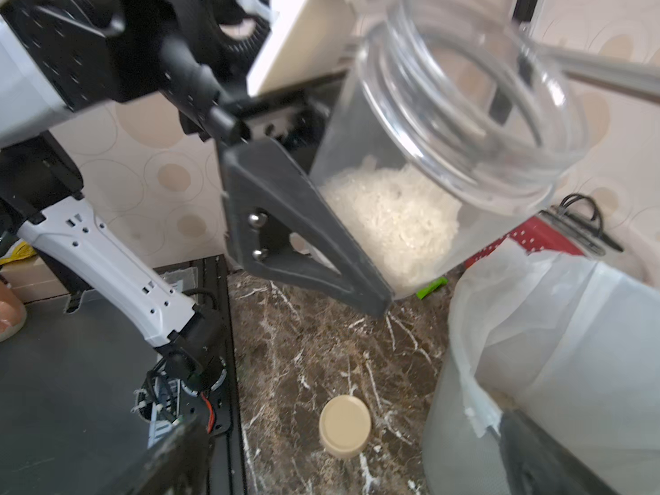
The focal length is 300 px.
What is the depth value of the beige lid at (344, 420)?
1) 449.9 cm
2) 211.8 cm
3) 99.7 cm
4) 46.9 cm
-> 4
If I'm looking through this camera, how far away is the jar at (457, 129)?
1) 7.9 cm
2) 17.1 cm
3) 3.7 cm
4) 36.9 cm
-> 1
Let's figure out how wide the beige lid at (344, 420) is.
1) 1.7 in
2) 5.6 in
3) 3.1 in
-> 3
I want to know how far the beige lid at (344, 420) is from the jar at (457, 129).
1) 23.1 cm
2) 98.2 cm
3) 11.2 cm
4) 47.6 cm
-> 4
